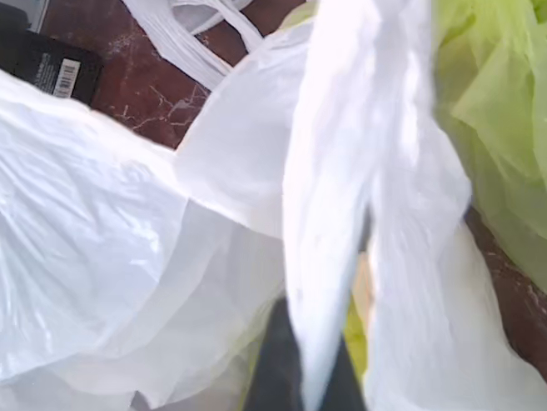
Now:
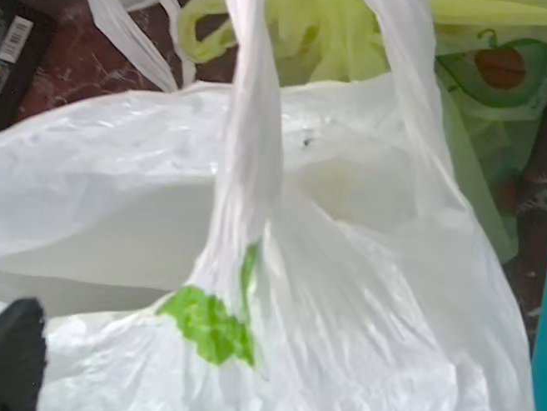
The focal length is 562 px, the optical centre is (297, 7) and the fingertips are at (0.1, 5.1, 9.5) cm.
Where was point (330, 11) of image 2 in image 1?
[496, 6]
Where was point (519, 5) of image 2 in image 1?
out of view
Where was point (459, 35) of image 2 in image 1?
out of view
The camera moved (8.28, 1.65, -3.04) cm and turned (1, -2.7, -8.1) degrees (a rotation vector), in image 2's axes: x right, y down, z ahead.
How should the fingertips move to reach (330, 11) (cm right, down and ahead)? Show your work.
Match in image 1: (496, 6)
Lens distortion: small
With the camera's turn undone = (496, 6) rotated by (-1, 2.7, 8.1) degrees = (524, 46)
Shift in x = 524 − 330 = 194 px
Pixels from centre = 524 − 297 = 227 px
Depth = (focal length × move right − pixels from centre × move ahead) / shift = (562 × 8.28 − 227 × (-3.04)) / 194 = (4653.36 − (-690.08)) / 194 = 5343.44 / 194 = 27.5 cm
Right of the camera = (x − centre x) × depth / focal length = (330 − 297) × 27.5 / 562 = 1.6 cm
Down from the camera = (y − centre y) × depth / focal length = (11 − 7) × 27.5 / 562 = 0.2 cm
From the fingertips = (right, down, depth) − fingertips = (1.6, 0.2, 27.5) − (0.1, 5.1, 9.5) = (1.5, -4.9, 18.0) cm
Between the fingers? no
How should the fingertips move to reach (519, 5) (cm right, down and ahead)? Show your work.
Match in image 1: out of view, so can't triangulate
Depth by eye ≈ 25.3 cm
Right of the camera = (x − centre x) × depth / focal length = (519 − 297) × 25.3 / 562 = 10.0 cm
Down from the camera = (y − centre y) × depth / focal length = (5 − 7) × 25.3 / 562 = -0.1 cm
From the fingertips = (right, down, depth) − fingertips = (10.0, -0.1, 25.3) − (0.1, 5.1, 9.5) = (9.9, -5.2, 15.8) cm
Between the fingers? no
